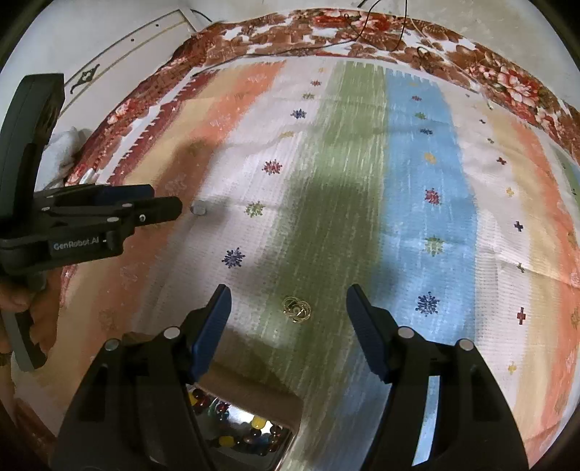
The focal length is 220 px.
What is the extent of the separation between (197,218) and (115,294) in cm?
14.6

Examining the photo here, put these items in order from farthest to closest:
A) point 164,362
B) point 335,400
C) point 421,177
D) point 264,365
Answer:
point 421,177
point 264,365
point 335,400
point 164,362

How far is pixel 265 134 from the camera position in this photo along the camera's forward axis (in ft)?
0.939

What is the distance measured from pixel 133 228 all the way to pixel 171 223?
0.450ft

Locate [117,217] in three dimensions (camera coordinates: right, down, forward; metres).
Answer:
(-0.098, -0.010, 0.099)

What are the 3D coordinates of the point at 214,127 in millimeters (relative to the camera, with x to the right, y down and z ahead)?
(-122, -173, 316)

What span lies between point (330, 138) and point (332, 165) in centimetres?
4.8

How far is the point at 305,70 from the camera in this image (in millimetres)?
370

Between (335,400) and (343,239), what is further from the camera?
(343,239)

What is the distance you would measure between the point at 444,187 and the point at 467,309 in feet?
0.460

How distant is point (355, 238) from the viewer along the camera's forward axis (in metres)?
0.205

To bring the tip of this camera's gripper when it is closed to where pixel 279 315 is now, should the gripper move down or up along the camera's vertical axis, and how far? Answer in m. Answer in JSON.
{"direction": "down", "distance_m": 0.033}

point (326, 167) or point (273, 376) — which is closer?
point (273, 376)

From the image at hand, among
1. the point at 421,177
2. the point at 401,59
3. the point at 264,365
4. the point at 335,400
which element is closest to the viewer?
the point at 335,400

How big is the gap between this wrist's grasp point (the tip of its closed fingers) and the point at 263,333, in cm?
7.3

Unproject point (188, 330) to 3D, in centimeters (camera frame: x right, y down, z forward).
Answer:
(-4.1, 3.9, 7.8)

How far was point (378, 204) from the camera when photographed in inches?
8.52

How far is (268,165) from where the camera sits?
26.0cm

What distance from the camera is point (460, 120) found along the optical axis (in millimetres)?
262

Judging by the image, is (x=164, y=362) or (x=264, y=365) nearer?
(x=164, y=362)

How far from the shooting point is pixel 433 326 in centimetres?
15.4

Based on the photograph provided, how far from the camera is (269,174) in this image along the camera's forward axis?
25.3cm

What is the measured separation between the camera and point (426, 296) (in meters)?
0.168

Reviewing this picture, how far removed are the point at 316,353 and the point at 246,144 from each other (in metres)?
0.264

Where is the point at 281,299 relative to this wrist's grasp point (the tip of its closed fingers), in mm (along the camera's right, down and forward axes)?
(-8, 20, 60)

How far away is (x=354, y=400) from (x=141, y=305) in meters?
0.231

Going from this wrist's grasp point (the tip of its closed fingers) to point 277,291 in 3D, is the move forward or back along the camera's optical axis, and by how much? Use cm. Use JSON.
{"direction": "forward", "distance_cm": 6.3}
